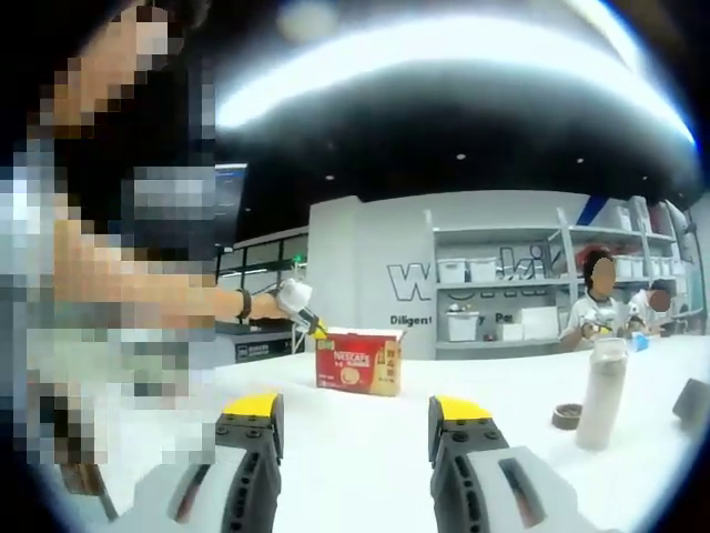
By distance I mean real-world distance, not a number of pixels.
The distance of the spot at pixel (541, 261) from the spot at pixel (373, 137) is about 2.42 m.
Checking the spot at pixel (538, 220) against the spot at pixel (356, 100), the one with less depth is the spot at pixel (356, 100).
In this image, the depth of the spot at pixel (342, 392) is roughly 0.62 m.
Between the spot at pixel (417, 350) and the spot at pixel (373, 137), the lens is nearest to the spot at pixel (373, 137).
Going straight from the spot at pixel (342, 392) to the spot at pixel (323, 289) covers 2.44 m.
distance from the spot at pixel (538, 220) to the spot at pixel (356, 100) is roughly 2.57 m
